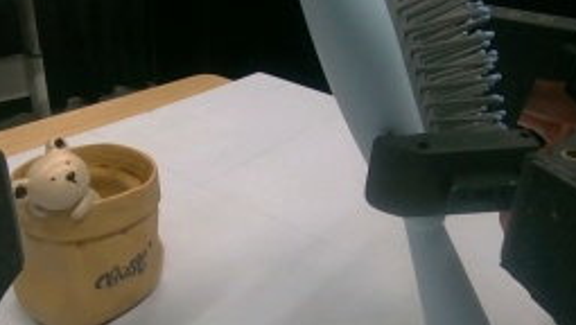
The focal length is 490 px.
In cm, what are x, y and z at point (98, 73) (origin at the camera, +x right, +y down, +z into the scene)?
(-90.6, -42.6, 229.4)

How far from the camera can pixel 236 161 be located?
0.45 m

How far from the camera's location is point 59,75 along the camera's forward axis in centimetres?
211.4

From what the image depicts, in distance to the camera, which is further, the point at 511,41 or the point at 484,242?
the point at 484,242

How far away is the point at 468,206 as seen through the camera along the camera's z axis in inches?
5.26

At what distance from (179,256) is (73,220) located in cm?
11.0

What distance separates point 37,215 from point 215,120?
0.32 meters

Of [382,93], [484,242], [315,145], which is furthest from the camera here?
[315,145]

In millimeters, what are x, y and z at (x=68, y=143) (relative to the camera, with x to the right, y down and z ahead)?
(-207, -18, 448)

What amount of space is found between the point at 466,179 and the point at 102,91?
244.7cm

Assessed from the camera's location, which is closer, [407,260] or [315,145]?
[407,260]

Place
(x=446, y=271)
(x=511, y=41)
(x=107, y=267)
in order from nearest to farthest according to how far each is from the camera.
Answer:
(x=511, y=41)
(x=446, y=271)
(x=107, y=267)

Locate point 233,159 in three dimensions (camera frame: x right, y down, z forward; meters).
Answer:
(-0.051, -0.003, 0.450)

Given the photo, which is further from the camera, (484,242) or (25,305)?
(484,242)

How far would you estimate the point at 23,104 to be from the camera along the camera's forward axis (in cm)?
197.5

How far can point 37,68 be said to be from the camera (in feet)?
5.45

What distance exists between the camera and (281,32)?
152.5 centimetres

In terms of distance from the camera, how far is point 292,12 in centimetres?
148.2

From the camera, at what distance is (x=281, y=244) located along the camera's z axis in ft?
1.12

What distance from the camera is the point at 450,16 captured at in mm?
143

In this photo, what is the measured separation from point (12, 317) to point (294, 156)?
0.28 m

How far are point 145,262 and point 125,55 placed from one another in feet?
7.65

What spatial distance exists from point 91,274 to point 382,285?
180 mm
